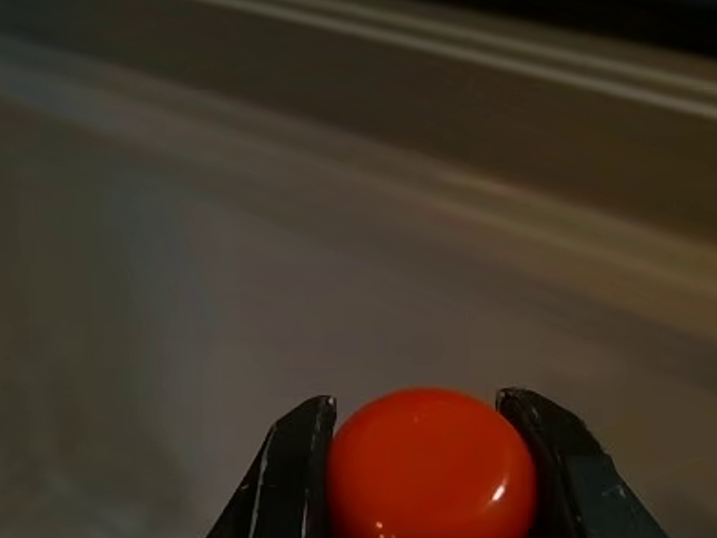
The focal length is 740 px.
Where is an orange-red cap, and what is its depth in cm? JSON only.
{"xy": [432, 476], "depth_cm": 8.2}
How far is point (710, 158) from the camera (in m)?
0.140
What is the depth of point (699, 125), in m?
0.139
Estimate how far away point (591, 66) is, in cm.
14.8
